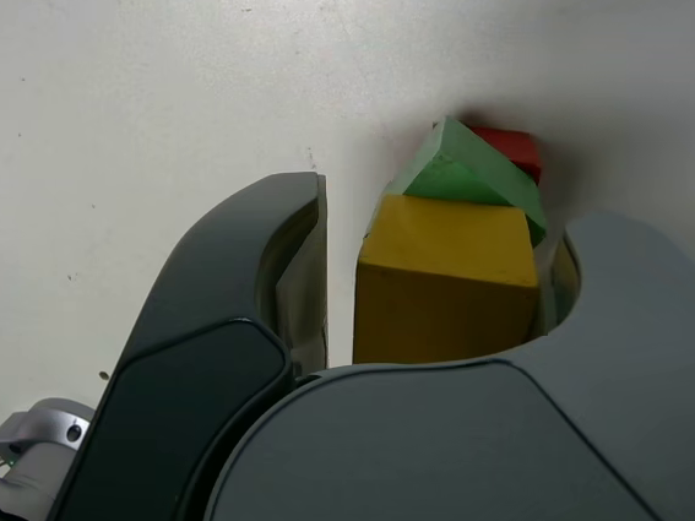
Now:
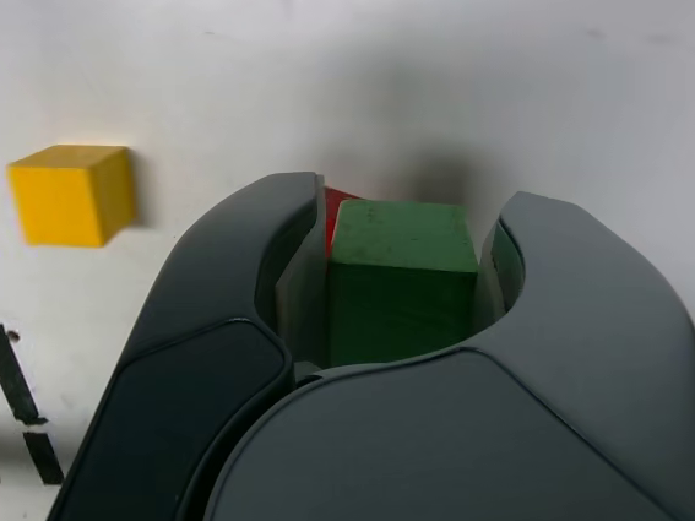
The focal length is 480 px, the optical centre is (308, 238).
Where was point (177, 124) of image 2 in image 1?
[229, 122]
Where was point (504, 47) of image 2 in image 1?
out of view
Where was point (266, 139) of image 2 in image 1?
[320, 106]
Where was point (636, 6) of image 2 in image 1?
out of view
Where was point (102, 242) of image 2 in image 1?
hidden
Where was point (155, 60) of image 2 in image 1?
[187, 64]
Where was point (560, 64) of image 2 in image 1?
out of view
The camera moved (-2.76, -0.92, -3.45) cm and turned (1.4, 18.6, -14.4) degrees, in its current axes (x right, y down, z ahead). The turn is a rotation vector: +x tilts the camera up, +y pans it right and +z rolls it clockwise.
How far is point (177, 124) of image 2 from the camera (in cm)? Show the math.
Match in image 1: (229, 122)
Lens distortion: small
With the camera's turn undone = (229, 122) rotated by (-1.4, -18.6, 14.4) degrees = (91, 85)
Disparity in x = 91 - 177 = -86 px
Pixels from centre = 91 - 308 = -217 px
Depth = (focal length · move right - pixels from centre · move ahead) / disparity = (480 · (-2.76) - (-217) · (-3.45)) / (-86) = (-1324.8 - 748.65) / (-86) = -2073.45 / (-86) = 24.1 cm
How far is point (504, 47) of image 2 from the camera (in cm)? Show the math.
Match in image 1: out of view, so can't triangulate
Depth ≈ 21.5 cm
